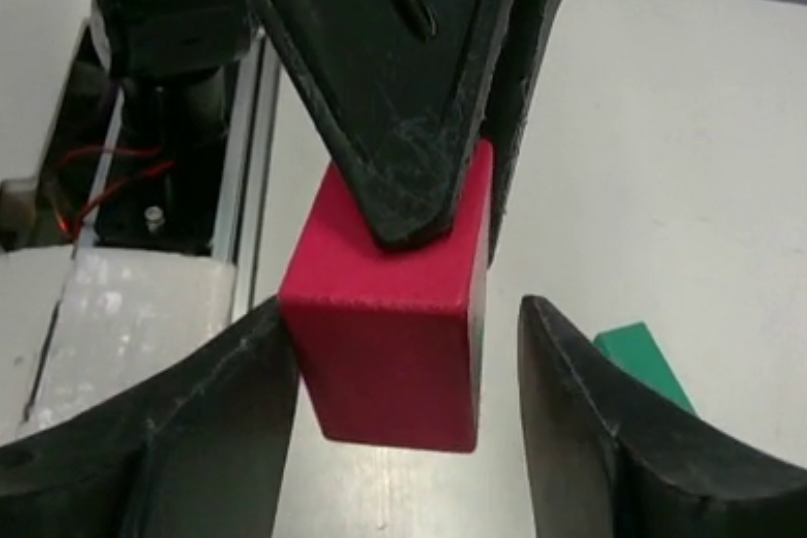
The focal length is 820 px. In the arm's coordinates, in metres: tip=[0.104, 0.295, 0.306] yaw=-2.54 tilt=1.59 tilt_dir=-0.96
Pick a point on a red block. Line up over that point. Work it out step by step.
Red block: at (385, 327)
Where the gripper would land: (406, 313)
Offset right in the picture ≈ -0.005 m
Offset up in the picture ≈ -0.011 m
Picture right, in the arm's axes = (cos(yaw), sin(yaw)) = (cos(-2.54), sin(-2.54)) = (-0.824, -0.566)
Picture up, in the arm's axes = (-sin(yaw), cos(yaw)) = (0.566, -0.824)
Move = offset right × picture right + offset up × picture up = -0.005 × (-0.824, -0.566) + (-0.011) × (0.566, -0.824) = (-0.002, 0.012) m
New position = tip + move = (0.104, 0.295) + (-0.002, 0.012) = (0.102, 0.307) m
Distance to move = √((-0.002)² + 0.012²) = 0.012 m
Lined up to begin with (within 0.02 m)? 0.012 < 0.02, so yes
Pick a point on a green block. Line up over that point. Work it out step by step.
Green block: at (630, 344)
Where the gripper would land: (406, 313)
Offset right in the picture ≈ 0.140 m
Offset up in the picture ≈ 0.140 m (as if seen from straight overhead; perspective puts the point's pixel below the landing spot)
Picture right, in the arm's axes = (cos(yaw), sin(yaw)) = (cos(-2.54), sin(-2.54)) = (-0.824, -0.566)
Picture up, in the arm's axes = (-sin(yaw), cos(yaw)) = (0.566, -0.824)
Move = offset right × picture right + offset up × picture up = 0.140 × (-0.824, -0.566) + 0.140 × (0.566, -0.824) = (-0.036, -0.195) m
New position = tip + move = (0.104, 0.295) + (-0.036, -0.195) = (0.068, 0.100) m
Distance to move = √((-0.036)² + (-0.195)²) = 0.198 m
Lined up to begin with (within 0.02 m)? 0.198 ≥ 0.02, so no
